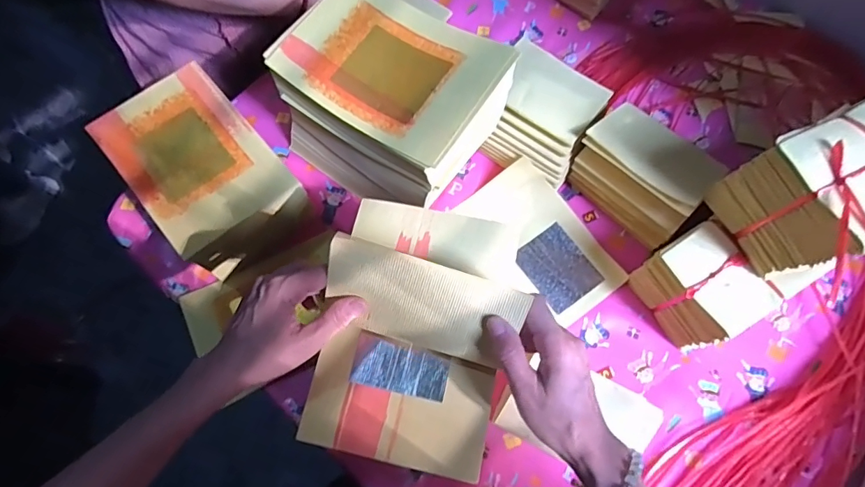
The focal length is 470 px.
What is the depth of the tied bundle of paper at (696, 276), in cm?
59.2
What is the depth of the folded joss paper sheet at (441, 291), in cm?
38.4
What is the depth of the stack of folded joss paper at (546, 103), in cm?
68.6
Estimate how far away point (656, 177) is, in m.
0.58
